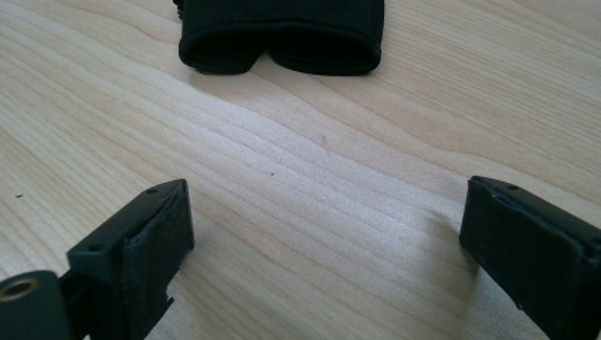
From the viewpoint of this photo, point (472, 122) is 12 cm away.
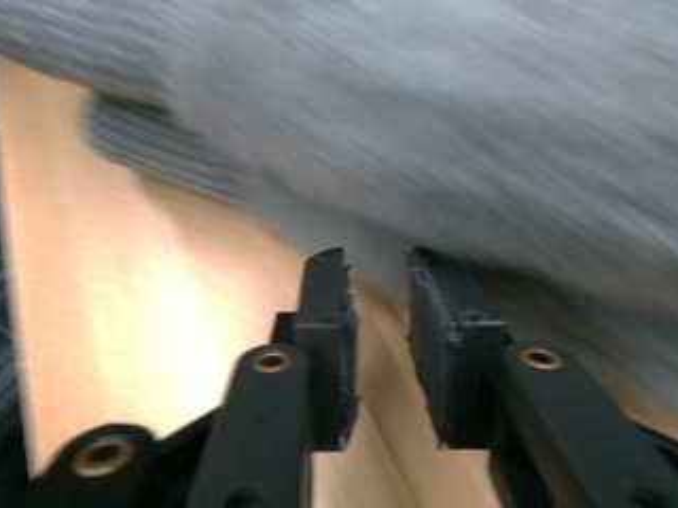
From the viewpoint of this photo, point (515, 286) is 9 cm away.
